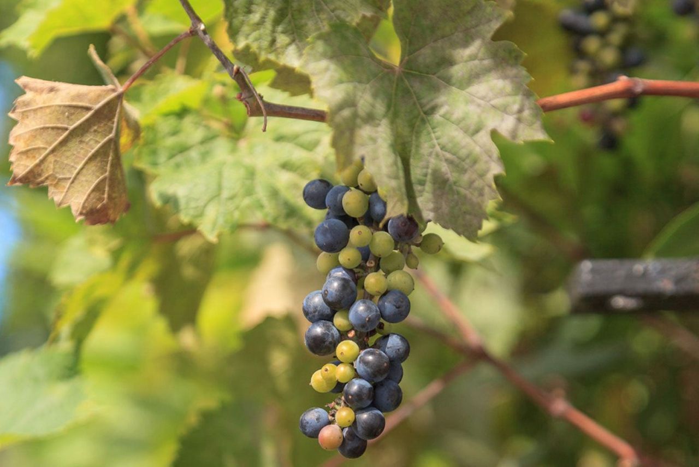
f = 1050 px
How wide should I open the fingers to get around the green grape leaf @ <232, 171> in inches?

3.2 inches

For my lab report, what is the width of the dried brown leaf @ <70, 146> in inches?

2.4 inches

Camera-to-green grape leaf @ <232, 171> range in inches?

18.6 inches

